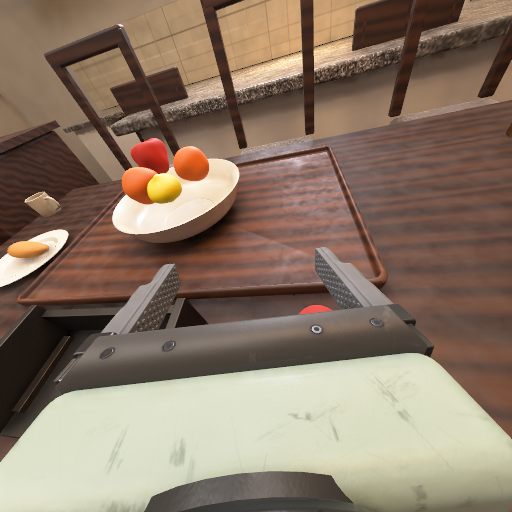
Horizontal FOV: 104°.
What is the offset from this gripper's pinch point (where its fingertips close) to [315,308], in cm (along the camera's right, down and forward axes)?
(8.5, 6.0, 9.9)

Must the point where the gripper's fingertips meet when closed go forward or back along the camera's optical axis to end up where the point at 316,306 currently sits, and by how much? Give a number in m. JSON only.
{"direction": "forward", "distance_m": 0.100}

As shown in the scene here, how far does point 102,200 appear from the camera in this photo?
0.894 meters

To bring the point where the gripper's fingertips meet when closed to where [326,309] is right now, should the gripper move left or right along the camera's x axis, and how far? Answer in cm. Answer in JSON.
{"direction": "right", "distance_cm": 9.8}

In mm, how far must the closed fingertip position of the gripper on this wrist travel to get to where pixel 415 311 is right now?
302

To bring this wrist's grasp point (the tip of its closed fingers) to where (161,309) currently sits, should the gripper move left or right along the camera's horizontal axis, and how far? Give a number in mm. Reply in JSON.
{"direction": "left", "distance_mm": 53}

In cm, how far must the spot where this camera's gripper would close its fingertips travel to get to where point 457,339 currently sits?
32.2

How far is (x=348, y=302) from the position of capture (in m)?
0.109

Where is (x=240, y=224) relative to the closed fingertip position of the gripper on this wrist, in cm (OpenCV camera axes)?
(-3.4, -9.2, 37.1)

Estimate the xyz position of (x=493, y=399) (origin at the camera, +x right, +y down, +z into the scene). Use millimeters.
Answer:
(272, 164, 230)

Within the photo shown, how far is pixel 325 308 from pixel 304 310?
2.7cm

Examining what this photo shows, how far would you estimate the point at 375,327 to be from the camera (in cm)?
6.7

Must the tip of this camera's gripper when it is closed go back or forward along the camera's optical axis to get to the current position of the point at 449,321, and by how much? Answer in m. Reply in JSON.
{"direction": "forward", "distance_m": 0.127}

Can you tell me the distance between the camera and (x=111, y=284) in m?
0.488

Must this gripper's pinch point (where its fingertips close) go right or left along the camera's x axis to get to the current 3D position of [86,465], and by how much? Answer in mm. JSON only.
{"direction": "left", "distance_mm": 27}

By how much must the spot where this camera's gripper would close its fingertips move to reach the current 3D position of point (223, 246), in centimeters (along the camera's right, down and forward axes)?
(-7.2, -3.2, 32.7)

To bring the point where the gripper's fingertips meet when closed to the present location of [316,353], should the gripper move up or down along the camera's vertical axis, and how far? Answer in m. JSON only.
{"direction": "down", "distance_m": 0.021}

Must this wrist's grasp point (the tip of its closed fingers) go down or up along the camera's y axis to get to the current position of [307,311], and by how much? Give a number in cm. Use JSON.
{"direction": "down", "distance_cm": 6.4}
